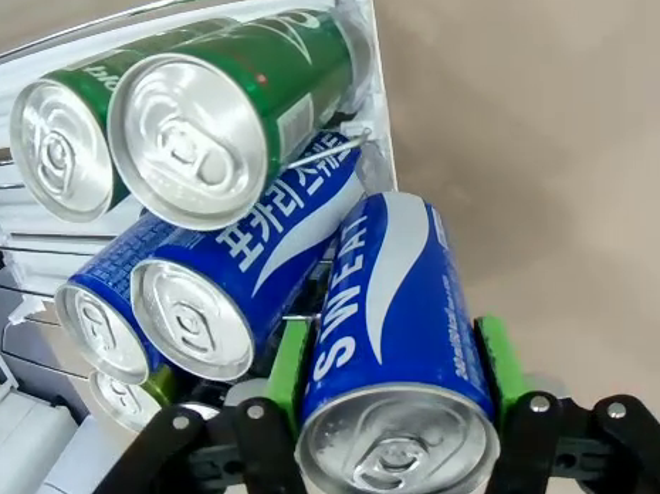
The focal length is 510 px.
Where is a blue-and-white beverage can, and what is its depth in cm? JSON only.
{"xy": [389, 337], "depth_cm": 11.9}
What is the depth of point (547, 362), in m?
0.331
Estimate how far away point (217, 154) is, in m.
0.135
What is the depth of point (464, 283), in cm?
31.1
